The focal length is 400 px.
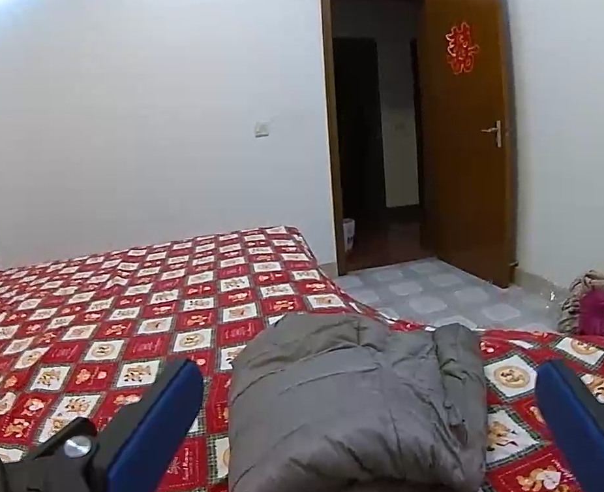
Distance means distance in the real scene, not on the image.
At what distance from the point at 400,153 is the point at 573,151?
93.21 inches

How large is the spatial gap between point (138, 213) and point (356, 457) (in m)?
2.312

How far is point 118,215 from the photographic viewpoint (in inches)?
89.02

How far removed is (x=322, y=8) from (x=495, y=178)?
1.501 metres

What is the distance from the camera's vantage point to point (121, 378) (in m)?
0.577

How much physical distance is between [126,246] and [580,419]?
2515 mm

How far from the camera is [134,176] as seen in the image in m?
2.237

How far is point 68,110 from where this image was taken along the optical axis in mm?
2056

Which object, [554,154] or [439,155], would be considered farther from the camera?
[439,155]

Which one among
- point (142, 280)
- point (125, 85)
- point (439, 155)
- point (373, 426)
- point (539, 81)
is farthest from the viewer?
point (439, 155)

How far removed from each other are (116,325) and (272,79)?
1.912 meters

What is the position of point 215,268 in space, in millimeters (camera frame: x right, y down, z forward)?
(-244, 63, 1108)

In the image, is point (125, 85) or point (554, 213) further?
point (125, 85)

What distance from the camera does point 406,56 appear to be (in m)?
3.593

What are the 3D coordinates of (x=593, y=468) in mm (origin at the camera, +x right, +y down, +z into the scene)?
(66, 54, 65)

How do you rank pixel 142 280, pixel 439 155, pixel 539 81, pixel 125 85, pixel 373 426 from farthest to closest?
1. pixel 439 155
2. pixel 125 85
3. pixel 539 81
4. pixel 142 280
5. pixel 373 426

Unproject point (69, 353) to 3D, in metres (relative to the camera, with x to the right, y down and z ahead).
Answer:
(-0.456, 0.199, 0.659)

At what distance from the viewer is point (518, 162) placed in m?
1.927

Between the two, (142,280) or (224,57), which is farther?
(224,57)

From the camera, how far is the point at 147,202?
228.6 centimetres

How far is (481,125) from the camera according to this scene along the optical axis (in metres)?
2.062

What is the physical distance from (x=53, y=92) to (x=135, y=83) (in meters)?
0.565

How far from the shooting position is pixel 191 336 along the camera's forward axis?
2.342ft
